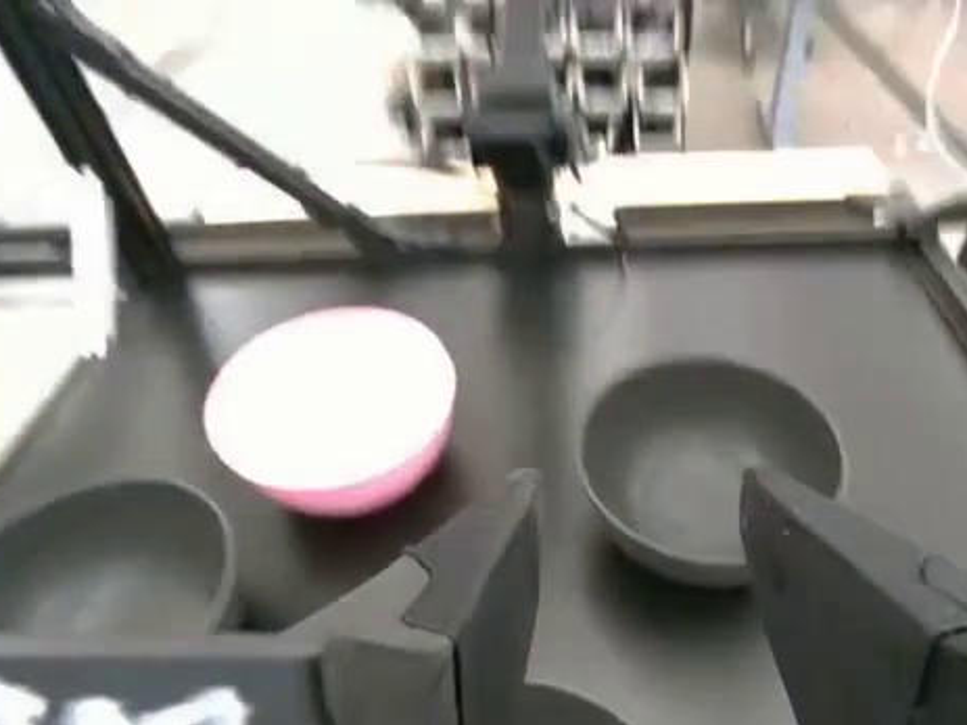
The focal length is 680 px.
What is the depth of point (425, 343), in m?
0.464
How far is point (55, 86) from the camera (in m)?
0.530
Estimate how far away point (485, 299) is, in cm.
61.1
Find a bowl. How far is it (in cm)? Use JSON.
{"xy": [333, 393], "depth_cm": 48.4}
